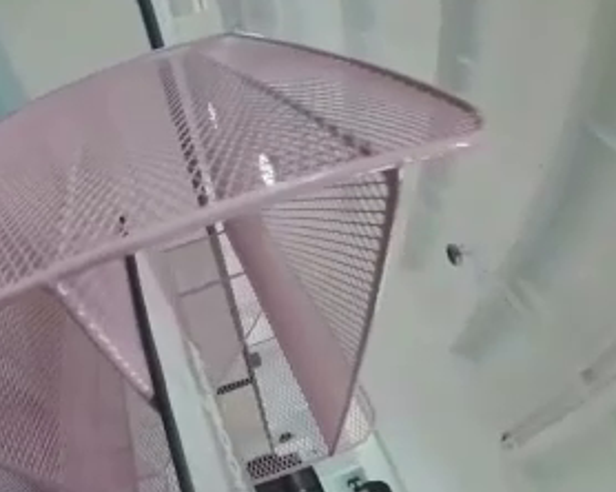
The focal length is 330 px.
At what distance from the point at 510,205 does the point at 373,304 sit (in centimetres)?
331.3

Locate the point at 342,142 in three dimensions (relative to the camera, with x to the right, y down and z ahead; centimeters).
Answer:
(0.9, -2.5, 8.3)

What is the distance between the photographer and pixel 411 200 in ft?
13.367

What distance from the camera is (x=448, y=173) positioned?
348.0cm

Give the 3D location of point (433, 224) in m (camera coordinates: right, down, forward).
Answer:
(1.375, -0.254, 3.825)

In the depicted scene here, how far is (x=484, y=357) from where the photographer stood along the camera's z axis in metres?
3.363

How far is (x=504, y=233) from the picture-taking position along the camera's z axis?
3020 mm

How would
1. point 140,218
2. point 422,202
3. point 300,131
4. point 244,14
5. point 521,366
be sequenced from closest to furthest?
point 140,218 < point 300,131 < point 521,366 < point 422,202 < point 244,14

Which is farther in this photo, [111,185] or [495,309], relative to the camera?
[495,309]

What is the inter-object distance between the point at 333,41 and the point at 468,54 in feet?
5.883

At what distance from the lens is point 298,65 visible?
15.3 centimetres

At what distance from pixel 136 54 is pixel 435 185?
140.57 inches

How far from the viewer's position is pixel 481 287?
3.322 metres

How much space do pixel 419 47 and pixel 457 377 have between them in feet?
10.951

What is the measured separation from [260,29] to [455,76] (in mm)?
3284

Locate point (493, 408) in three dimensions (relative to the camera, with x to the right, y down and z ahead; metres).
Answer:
(2.048, 1.592, 3.241)

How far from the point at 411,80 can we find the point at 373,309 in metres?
0.082

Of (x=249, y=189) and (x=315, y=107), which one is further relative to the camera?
(x=315, y=107)

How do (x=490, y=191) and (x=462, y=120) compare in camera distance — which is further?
(x=490, y=191)

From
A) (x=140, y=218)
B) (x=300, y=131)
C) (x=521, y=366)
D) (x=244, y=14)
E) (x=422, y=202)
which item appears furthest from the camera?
(x=244, y=14)

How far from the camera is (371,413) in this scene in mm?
245

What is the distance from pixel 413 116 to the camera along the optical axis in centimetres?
9.5

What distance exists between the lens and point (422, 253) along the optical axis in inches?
159.94
